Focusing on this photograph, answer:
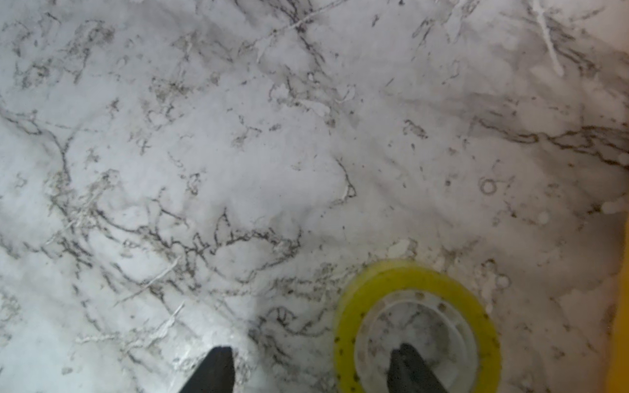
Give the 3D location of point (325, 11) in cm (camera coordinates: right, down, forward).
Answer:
(0.4, -6.6, 12.3)

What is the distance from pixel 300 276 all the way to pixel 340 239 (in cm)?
1.9

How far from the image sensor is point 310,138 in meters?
0.120

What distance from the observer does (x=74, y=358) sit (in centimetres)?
11.9

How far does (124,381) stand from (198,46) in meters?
0.118

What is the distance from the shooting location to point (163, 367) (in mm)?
118

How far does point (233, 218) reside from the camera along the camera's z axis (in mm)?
120

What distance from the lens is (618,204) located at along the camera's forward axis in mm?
114

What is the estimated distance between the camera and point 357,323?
0.102 meters

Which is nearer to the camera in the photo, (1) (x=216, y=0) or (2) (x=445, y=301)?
(2) (x=445, y=301)

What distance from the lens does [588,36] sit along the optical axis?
0.388 ft

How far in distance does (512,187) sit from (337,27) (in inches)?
3.31

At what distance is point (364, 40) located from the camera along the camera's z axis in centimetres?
12.1

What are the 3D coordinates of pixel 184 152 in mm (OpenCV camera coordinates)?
(-49, -16, 121)

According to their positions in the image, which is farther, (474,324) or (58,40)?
(58,40)

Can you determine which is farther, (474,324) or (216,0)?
(216,0)

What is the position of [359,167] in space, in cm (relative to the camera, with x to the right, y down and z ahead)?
(1.6, -1.0, 11.9)

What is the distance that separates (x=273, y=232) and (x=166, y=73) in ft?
0.230

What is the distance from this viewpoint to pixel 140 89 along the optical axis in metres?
0.123

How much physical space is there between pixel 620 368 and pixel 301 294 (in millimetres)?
103

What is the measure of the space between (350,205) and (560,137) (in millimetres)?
79
